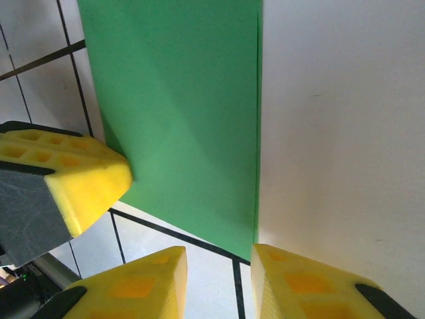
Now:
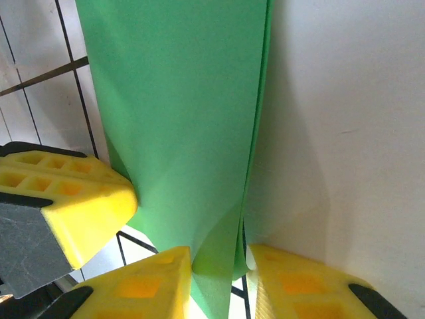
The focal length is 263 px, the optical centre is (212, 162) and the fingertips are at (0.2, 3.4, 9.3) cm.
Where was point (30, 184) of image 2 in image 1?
[31, 156]
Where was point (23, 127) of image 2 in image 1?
[15, 113]
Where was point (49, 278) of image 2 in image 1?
[49, 246]
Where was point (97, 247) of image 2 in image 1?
[95, 216]
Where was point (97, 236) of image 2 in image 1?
[95, 205]
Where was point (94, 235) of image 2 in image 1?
[93, 206]
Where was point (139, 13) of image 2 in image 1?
out of view
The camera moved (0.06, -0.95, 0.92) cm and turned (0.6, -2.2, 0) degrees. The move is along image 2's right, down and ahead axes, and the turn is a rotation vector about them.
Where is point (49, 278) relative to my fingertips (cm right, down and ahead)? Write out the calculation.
Same point in image 1: (49, 246)
Lens distortion: small
With the camera's turn undone = (49, 246) rotated by (-0.6, 2.2, 0) degrees = (62, 247)
Shift in y = 247 − 278 = -31 px
Pixels from centre = 247 − 162 = 85 px
Depth = (focal length × move down − pixels from centre × move ahead) ÷ shift = (263 × (-0.95) − 85 × 0.92) ÷ (-31) = (-249.85 − 78.2) ÷ (-31) = -328.05 ÷ (-31) = 10.6 cm
Right of the camera = (x − centre x) × depth ÷ focal length = (49 − 212) × 10.6 ÷ 263 = -6.6 cm
Down from the camera = (y − centre y) × depth ÷ focal length = (278 − 162) × 10.6 ÷ 263 = 4.7 cm
Offset = (right, down, depth) − fingertips = (-6.6, 4.7, 10.6) − (0.2, 3.4, 9.3) = (-6.8, 1.3, 1.3) cm
Between the fingers? no
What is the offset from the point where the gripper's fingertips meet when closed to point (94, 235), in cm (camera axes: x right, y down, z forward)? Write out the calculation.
Same point in image 1: (93, 206)
Lens distortion: small
With the camera's turn undone = (93, 206) rotated by (-0.6, 2.2, 0) degrees = (105, 208)
Shift in y = 208 − 235 = -27 px
Pixels from centre = 208 − 162 = 46 px
Depth = (focal length × move down − pixels from centre × move ahead) ÷ shift = (263 × (-0.95) − 46 × 0.92) ÷ (-27) = (-249.85 − 42.32) ÷ (-27) = -292.17 ÷ (-27) = 10.8 cm
Right of the camera = (x − centre x) × depth ÷ focal length = (94 − 212) × 10.8 ÷ 263 = -4.8 cm
Down from the camera = (y − centre y) × depth ÷ focal length = (235 − 162) × 10.8 ÷ 263 = 3.0 cm
Offset = (right, down, depth) − fingertips = (-4.8, 3.0, 10.8) − (0.2, 3.4, 9.3) = (-5.0, -0.4, 1.5) cm
Between the fingers? no
